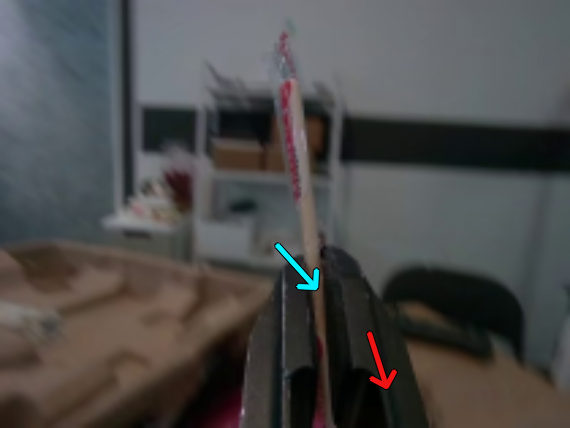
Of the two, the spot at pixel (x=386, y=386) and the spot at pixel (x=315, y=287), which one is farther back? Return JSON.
{"value": "spot at pixel (x=315, y=287)"}
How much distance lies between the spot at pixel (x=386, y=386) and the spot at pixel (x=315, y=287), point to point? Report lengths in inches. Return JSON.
{"value_in": 1.2}
